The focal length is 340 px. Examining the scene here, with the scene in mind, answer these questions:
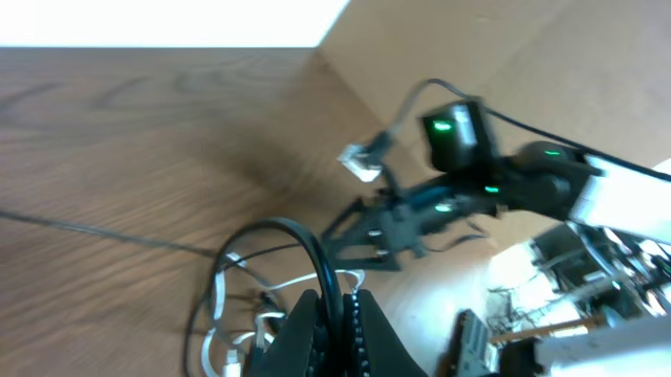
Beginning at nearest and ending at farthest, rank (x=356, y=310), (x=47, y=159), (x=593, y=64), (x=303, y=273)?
(x=356, y=310) → (x=47, y=159) → (x=303, y=273) → (x=593, y=64)

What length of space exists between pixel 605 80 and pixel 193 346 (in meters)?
0.891

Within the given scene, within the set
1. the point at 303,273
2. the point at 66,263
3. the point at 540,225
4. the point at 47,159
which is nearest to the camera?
the point at 66,263

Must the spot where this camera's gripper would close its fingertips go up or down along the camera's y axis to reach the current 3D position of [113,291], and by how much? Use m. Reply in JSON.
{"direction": "down", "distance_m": 0.068}

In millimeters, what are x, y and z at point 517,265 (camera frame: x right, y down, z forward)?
(1534, 657, 2902)

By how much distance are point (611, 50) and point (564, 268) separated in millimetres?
2443

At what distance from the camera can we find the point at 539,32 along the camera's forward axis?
73.6 cm

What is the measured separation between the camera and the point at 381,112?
0.993 meters

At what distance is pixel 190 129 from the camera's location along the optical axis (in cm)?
52.0

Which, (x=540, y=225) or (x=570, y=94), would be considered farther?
(x=540, y=225)

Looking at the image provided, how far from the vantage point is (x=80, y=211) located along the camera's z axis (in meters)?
0.356

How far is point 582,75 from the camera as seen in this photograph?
2.387 feet

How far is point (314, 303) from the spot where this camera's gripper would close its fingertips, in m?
0.013

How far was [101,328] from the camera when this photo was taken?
0.309 meters

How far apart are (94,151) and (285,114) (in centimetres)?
37.5

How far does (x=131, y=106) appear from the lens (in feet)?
1.558

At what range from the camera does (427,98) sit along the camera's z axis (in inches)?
35.90

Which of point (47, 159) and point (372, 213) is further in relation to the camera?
point (47, 159)

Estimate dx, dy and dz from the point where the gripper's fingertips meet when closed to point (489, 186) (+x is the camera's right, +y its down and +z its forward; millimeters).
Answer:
(156, -36, 255)

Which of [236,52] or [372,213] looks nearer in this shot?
[372,213]

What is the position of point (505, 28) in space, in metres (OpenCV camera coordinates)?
(0.379, -0.363, 0.765)

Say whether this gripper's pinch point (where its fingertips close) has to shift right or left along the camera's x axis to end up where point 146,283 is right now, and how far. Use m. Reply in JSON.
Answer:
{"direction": "left", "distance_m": 0.201}

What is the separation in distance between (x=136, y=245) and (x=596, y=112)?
0.899 m

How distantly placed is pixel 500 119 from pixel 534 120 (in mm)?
73

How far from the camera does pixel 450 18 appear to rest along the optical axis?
32.01 inches

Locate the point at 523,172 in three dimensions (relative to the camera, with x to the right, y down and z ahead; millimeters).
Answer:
(176, -16, 322)

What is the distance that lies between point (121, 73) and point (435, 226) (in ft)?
1.608
